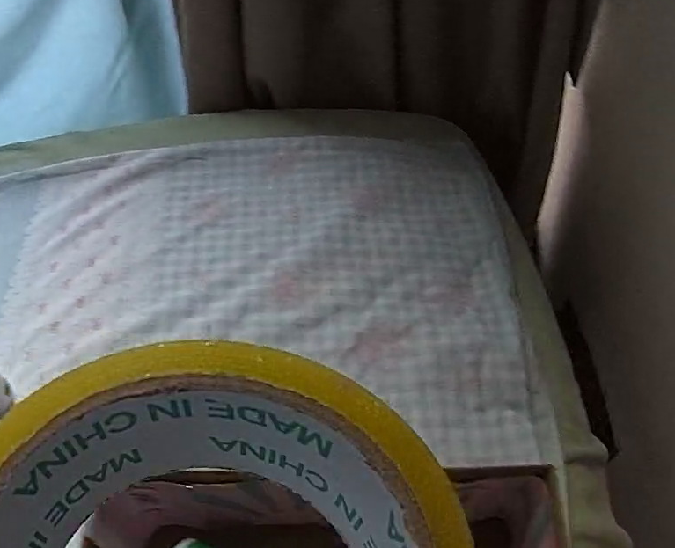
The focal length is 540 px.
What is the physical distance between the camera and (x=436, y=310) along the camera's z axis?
21.03 inches

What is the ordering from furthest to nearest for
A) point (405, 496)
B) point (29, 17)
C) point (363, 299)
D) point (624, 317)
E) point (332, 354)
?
point (29, 17), point (624, 317), point (363, 299), point (332, 354), point (405, 496)

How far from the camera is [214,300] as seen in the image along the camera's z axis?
1.753 ft

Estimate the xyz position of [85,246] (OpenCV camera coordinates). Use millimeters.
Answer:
(-290, -42, 589)

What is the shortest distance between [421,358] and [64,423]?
0.439 m

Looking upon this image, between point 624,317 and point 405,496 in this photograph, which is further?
point 624,317

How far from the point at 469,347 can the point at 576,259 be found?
39.5 centimetres

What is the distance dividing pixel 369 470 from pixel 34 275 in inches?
23.37

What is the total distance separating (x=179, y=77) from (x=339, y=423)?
1007 mm

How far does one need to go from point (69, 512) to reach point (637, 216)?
27.61 inches

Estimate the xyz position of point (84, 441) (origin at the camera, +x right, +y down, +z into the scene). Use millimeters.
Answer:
(-43, 28, 82)

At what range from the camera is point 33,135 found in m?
0.974

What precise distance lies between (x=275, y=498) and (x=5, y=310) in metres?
0.399

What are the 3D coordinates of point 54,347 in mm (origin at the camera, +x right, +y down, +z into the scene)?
(-287, 66, 494)

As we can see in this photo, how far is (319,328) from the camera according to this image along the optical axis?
0.514 meters

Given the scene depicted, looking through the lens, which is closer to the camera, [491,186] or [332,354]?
[332,354]

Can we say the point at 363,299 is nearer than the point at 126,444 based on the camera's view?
No

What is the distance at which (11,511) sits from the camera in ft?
0.233

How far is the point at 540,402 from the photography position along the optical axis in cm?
47.3

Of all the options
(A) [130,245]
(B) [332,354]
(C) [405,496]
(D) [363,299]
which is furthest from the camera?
(A) [130,245]

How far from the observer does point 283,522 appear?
1.225ft

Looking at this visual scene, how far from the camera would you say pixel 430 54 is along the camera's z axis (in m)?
0.781

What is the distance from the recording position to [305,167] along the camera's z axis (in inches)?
26.53
